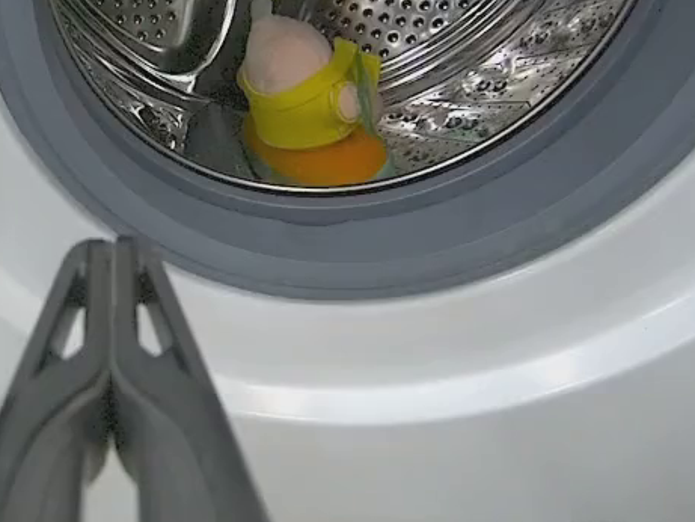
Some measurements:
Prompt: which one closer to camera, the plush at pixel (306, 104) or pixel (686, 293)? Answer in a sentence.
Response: The nearer one is pixel (686, 293).

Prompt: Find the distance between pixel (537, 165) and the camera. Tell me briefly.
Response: Approximately 16.9 inches.

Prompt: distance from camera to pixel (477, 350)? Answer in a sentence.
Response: It's about 17.9 inches away.

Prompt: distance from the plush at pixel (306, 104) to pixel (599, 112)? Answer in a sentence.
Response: The distance is about 8.5 inches.

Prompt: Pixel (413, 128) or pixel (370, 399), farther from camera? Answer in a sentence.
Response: Pixel (413, 128) is further.

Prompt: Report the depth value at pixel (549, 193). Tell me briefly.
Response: Roughly 16.0 inches from the viewpoint.

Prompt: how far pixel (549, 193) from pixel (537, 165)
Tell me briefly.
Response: Approximately 1.2 inches.

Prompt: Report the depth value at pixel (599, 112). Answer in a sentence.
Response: The camera is 16.3 inches from pixel (599, 112).

